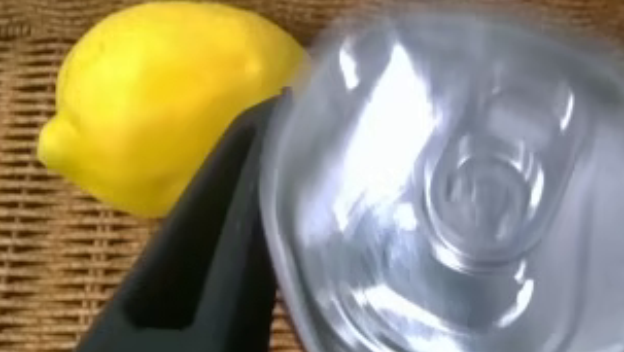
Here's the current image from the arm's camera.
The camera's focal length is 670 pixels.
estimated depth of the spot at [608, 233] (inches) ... 3
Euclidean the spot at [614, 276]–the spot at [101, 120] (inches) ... 6
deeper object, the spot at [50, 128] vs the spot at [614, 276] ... spot at [50, 128]
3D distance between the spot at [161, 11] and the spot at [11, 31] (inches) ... 4
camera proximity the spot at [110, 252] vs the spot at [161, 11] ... spot at [161, 11]
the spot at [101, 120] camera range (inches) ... 7
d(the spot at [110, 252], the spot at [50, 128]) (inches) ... 2
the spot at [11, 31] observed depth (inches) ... 11
